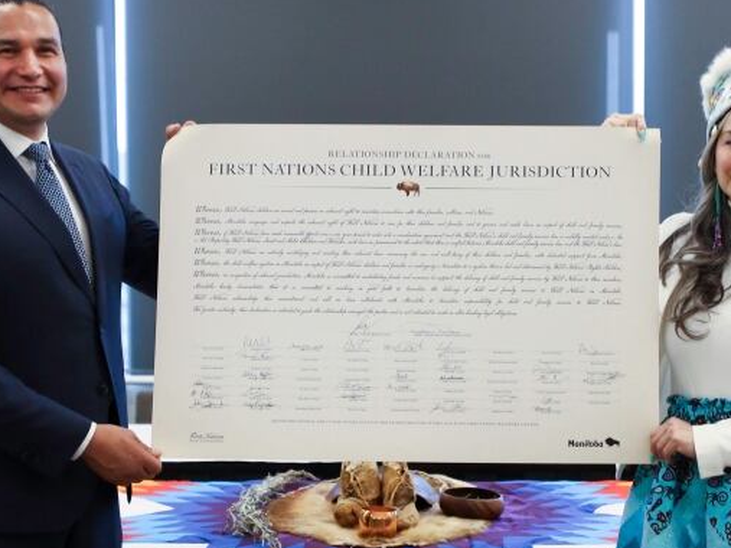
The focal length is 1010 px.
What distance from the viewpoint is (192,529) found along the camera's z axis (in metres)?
2.25

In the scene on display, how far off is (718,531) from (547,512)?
28.1 inches

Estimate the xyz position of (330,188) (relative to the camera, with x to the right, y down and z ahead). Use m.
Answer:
(-0.06, -0.16, 1.90)

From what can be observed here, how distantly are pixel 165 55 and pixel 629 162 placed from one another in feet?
12.0

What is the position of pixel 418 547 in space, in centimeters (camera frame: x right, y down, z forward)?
(11, 57, 211)

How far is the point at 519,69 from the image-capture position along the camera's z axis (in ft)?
16.5

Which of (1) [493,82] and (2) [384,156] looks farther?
(1) [493,82]

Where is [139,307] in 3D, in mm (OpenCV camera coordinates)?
(-1148, 172, 5181)

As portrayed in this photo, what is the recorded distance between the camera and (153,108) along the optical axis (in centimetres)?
512

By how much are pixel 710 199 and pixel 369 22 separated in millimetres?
3459

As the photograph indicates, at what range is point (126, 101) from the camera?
5120mm

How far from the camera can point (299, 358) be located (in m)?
1.88

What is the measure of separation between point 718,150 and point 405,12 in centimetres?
344

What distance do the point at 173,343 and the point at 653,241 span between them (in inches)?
35.4

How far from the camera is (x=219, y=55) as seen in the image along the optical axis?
507cm

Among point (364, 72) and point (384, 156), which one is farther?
point (364, 72)

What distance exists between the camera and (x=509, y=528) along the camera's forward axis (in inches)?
88.4

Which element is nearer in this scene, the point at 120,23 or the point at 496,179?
the point at 496,179

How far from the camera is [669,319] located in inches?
71.1

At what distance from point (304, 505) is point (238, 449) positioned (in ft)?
1.83

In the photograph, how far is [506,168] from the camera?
6.18 feet
